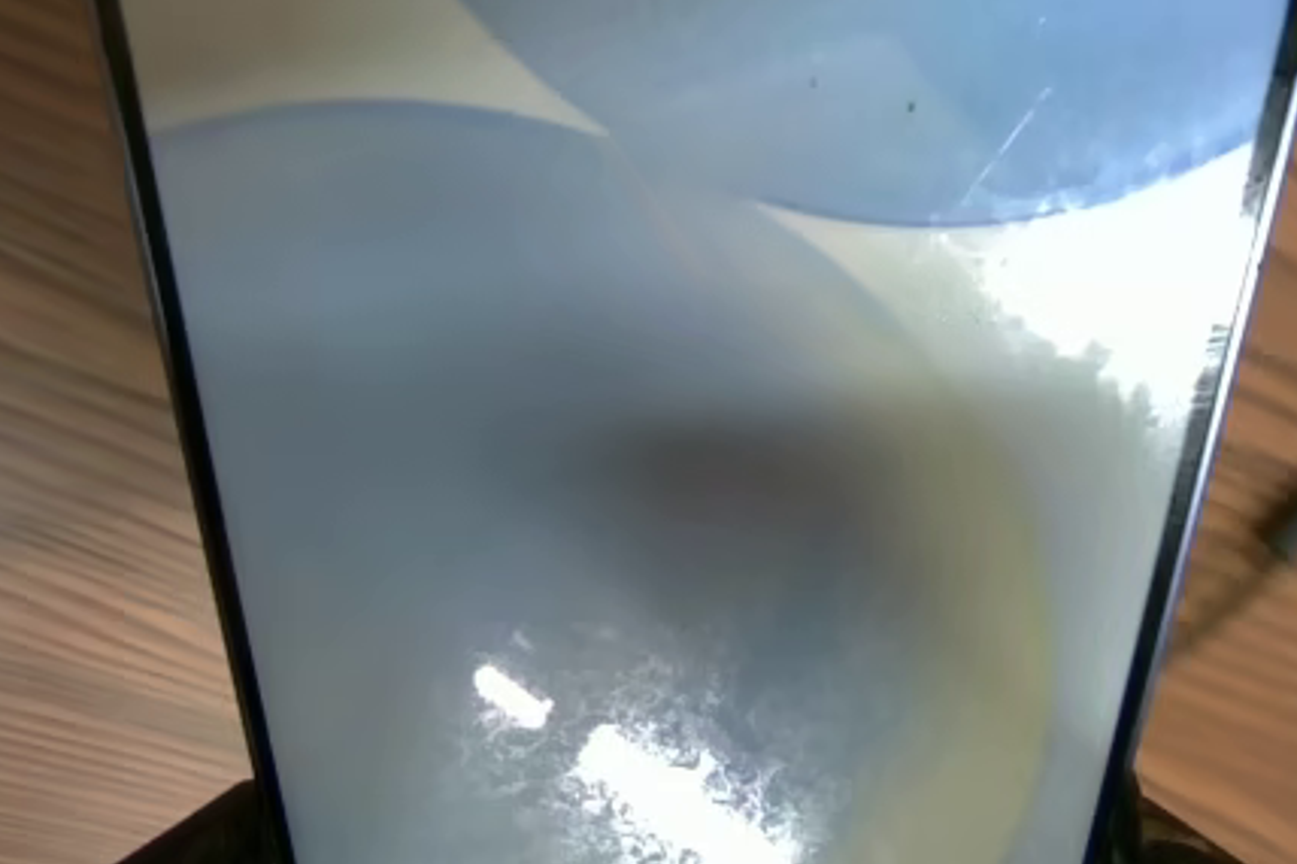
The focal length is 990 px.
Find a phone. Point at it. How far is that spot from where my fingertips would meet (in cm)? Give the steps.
Where the fingertips would meet: pixel (699, 838), depth ≈ 9.5 cm
Phone: pixel (701, 259), depth ≈ 6.6 cm
Forward = object depth − fingertip depth = 6.6 − 9.5 = -2.9 cm
Right of the fingertips ≈ 0.0 cm
Down from the fingertips ≈ -4.9 cm
Straight-line distance = √(forward² + right² + down²) = √((-2.9)² + 0.0² + (-4.9)²) = 5.7 cm
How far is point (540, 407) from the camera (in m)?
0.071
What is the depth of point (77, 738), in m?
0.185
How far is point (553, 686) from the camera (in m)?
0.079
